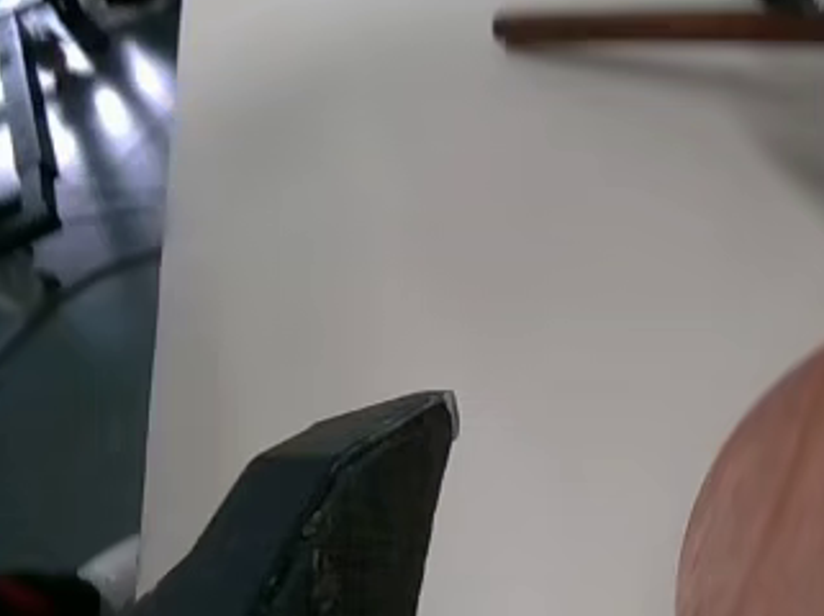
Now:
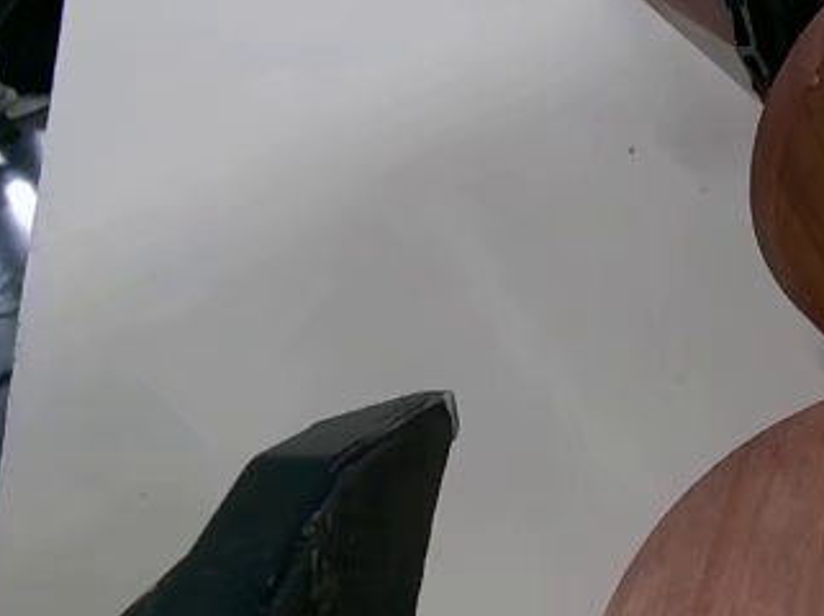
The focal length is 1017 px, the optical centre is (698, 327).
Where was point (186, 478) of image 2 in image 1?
[323, 346]
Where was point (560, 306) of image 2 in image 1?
[666, 212]
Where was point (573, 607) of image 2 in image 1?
[675, 471]
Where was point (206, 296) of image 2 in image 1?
[336, 189]
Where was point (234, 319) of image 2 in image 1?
[363, 210]
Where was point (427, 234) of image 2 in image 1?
[541, 142]
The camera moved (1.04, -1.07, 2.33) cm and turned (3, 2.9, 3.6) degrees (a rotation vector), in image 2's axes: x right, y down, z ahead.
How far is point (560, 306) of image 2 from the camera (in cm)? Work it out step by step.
Match in image 1: (666, 212)
Lens distortion: small
With the camera's turn undone = (666, 212) rotated by (-3, -2.9, -3.6) degrees = (609, 269)
Disparity in x = 609 - 560 = 49 px
Pixels from centre = 609 - 698 = -89 px
Depth = (focal length × move right - pixels from centre × move ahead) / disparity = (1017 × 1.04 - (-89) × 2.33) / 49 = (1057.68 - (-207.37)) / 49 = 1265.05 / 49 = 25.8 cm
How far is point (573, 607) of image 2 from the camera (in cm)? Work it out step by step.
Match in image 1: (675, 471)
Lens distortion: small
With the camera's turn undone = (675, 471) rotated by (-3, -2.9, -3.6) degrees = (634, 529)
Disparity in y = 529 - 607 = -78 px
Pixels from centre = 529 - 327 = 202 px
Depth = (focal length × move down - pixels from centre × move ahead) / disparity = (1017 × (-1.07) - 202 × 2.33) / (-78) = (-1088.19 - 470.66) / (-78) = -1558.85 / (-78) = 20.0 cm
